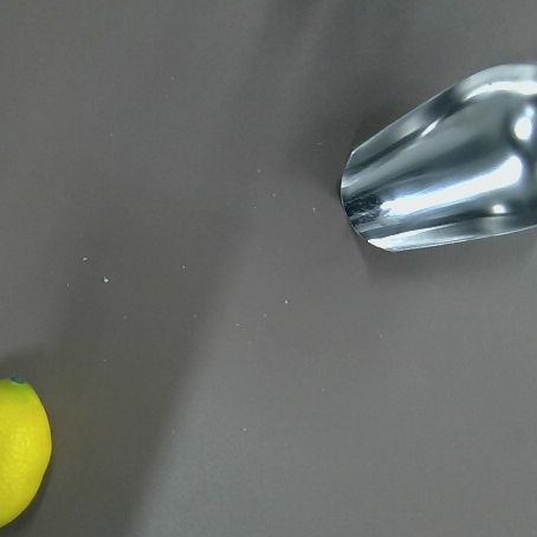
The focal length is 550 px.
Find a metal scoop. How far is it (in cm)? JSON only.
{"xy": [491, 159], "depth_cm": 32.5}
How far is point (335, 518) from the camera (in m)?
0.349
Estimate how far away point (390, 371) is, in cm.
35.0
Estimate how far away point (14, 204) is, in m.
0.355
